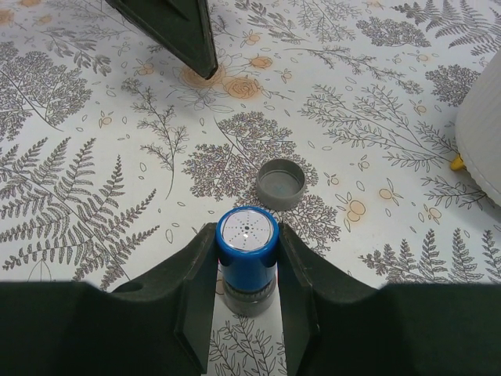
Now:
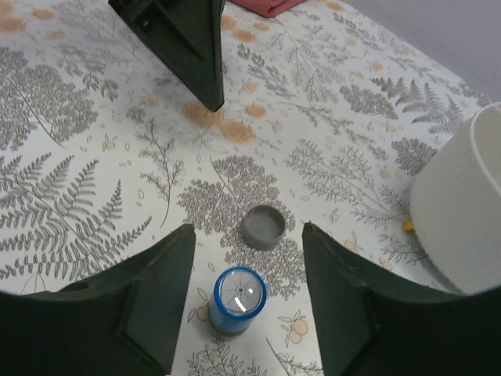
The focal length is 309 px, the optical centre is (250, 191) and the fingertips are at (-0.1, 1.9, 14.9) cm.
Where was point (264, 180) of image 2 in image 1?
[277, 135]
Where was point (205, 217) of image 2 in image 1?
[214, 182]
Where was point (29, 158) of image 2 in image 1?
[26, 146]
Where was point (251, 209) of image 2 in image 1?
[264, 166]
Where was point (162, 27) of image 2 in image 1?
out of view
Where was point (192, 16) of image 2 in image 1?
out of view
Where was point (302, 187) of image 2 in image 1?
[322, 136]
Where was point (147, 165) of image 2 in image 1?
[147, 136]
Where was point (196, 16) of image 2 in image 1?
out of view
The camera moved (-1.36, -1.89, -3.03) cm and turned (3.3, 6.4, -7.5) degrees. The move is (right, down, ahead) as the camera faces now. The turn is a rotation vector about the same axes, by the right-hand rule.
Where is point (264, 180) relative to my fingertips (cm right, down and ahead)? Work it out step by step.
In image 1: (277, 135)
Lens distortion: small
With the camera's turn undone = (277, 135) rotated by (-3.3, -6.4, 7.5) degrees = (248, 155)
Shift in y = 155 - 180 = -25 px
Pixels from centre = 155 - 191 = -36 px
Depth = (focal length * move down - pixels from centre * move ahead) / shift = (309 * (-1.89) - (-36) * (-3.03)) / (-25) = (-584.01 - 109.08) / (-25) = -693.09 / (-25) = 27.7 cm
Right of the camera = (x - centre x) * depth / focal length = (264 - 250) * 27.7 / 309 = 1.3 cm
Down from the camera = (y - centre y) * depth / focal length = (180 - 191) * 27.7 / 309 = -1.0 cm
Offset = (right, down, depth) - fingertips = (1.3, -1.0, 27.7) - (-0.1, 1.9, 14.9) = (1.4, -2.9, 12.8) cm
Between the fingers? no
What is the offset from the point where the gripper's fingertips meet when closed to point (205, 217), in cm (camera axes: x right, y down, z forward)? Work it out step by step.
In image 1: (214, 182)
Lens distortion: small
With the camera's turn undone = (214, 182) rotated by (-3.3, -6.4, 7.5) degrees = (179, 193)
Shift in x = 179 - 205 = -26 px
Pixels from centre = 179 - 250 = -71 px
Depth = (focal length * move right - pixels from centre * move ahead) / shift = (309 * (-1.36) - (-71) * (-3.03)) / (-26) = (-420.24 - 215.13) / (-26) = -635.37 / (-26) = 24.4 cm
Right of the camera = (x - centre x) * depth / focal length = (205 - 250) * 24.4 / 309 = -3.6 cm
Down from the camera = (y - centre y) * depth / focal length = (217 - 191) * 24.4 / 309 = 2.1 cm
Offset = (right, down, depth) - fingertips = (-3.6, 2.1, 24.4) - (-0.1, 1.9, 14.9) = (-3.5, 0.2, 9.5) cm
Between the fingers? no
